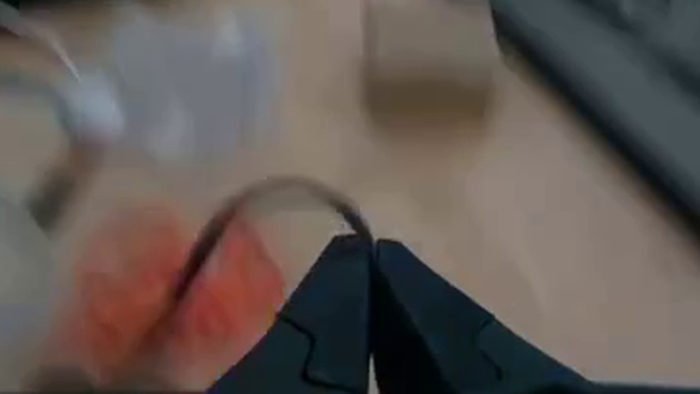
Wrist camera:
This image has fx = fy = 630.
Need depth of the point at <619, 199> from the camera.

18.9 inches

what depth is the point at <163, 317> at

15.8 inches

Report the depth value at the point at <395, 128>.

20.6 inches

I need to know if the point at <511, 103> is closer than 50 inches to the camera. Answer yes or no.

yes

